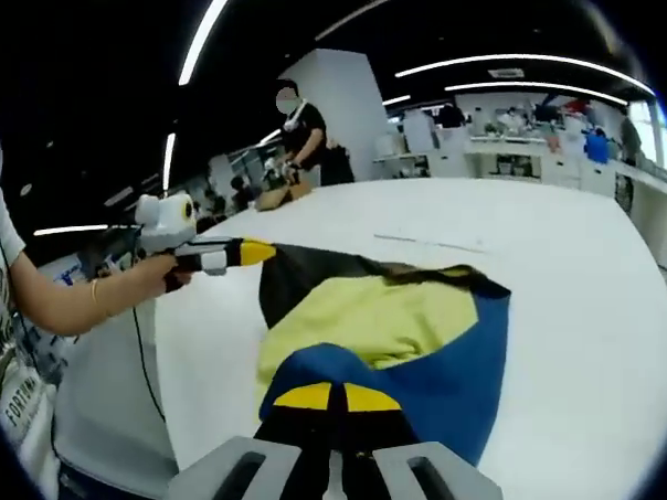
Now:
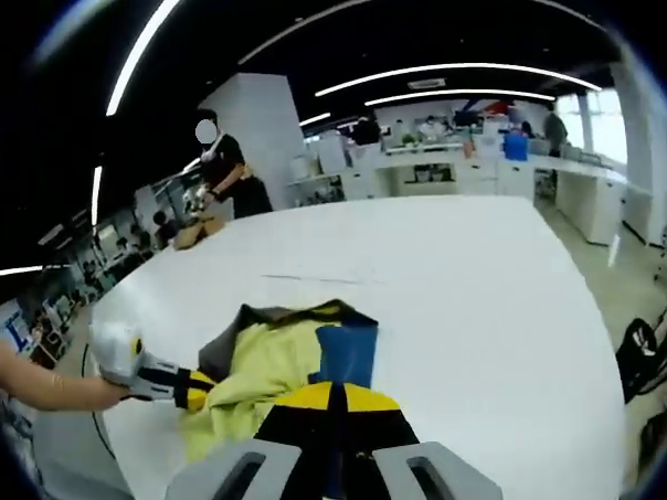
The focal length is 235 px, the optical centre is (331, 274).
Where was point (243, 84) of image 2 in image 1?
[322, 59]
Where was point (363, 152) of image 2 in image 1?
[450, 135]
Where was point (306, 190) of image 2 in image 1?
[391, 168]
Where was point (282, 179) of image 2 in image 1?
[366, 156]
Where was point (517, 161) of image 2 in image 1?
[598, 164]
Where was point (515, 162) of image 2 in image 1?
[596, 164]
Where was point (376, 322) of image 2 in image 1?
[509, 292]
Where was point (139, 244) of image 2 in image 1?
[213, 208]
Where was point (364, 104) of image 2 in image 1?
[445, 89]
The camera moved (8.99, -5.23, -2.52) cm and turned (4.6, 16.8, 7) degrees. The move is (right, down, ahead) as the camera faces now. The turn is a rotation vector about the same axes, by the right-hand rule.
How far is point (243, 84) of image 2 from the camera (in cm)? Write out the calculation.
Same point in image 1: (322, 59)
Lens distortion: too large to triangulate
Depth by eye ≈ 219.7 cm
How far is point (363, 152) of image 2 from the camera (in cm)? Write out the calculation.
Same point in image 1: (450, 135)
Lens distortion: too large to triangulate
Depth by eye ≈ 211.2 cm
